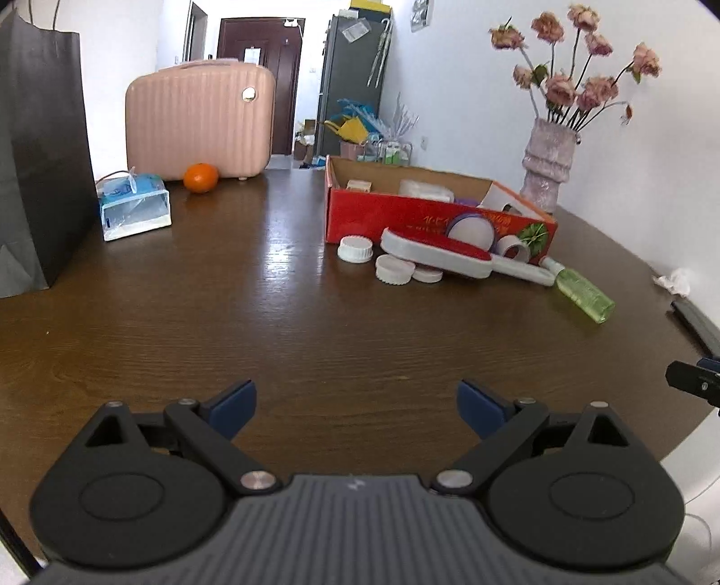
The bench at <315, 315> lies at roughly 28.7 centimetres from the camera.
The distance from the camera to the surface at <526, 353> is 27.8 centimetres.
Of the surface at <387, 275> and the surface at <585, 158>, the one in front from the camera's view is the surface at <387, 275>.
